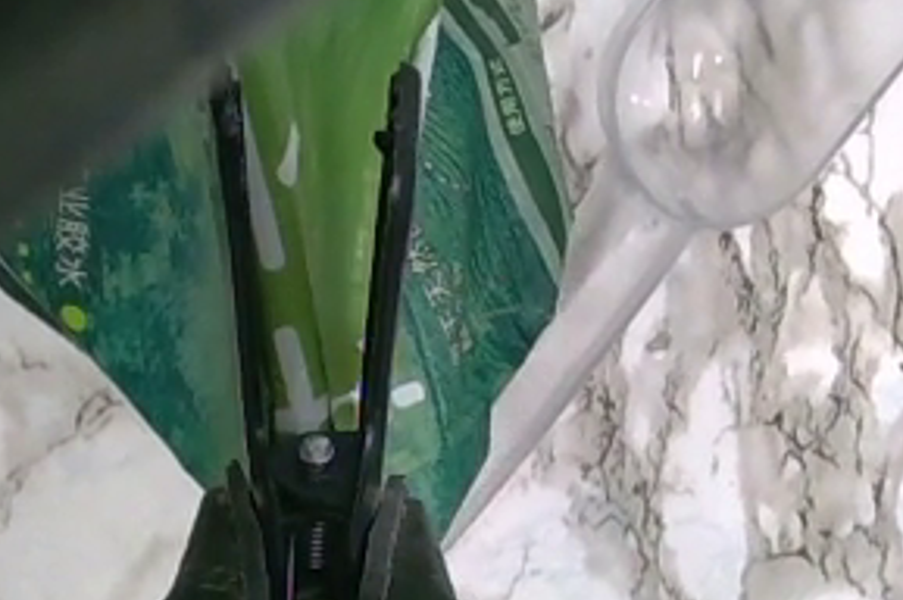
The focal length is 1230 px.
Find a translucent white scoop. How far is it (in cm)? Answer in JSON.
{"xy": [760, 45], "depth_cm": 32.2}
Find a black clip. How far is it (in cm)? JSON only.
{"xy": [317, 482], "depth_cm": 13.3}
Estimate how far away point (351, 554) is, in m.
0.117
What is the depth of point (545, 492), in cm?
34.0
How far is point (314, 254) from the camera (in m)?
0.137
